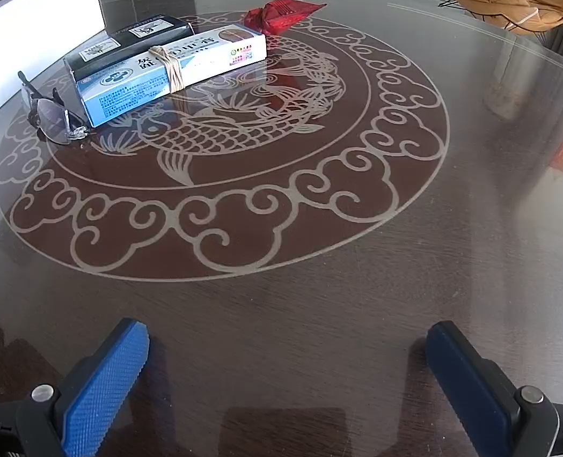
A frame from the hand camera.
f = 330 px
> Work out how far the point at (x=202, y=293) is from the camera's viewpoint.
0.121 m
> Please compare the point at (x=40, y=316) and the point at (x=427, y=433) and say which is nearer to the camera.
the point at (x=427, y=433)
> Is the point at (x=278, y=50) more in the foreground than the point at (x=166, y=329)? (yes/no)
no
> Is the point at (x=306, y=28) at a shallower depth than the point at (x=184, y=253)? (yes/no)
no
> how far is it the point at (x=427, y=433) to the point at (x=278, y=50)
0.270 m
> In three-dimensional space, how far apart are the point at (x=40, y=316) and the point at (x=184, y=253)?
0.073 m
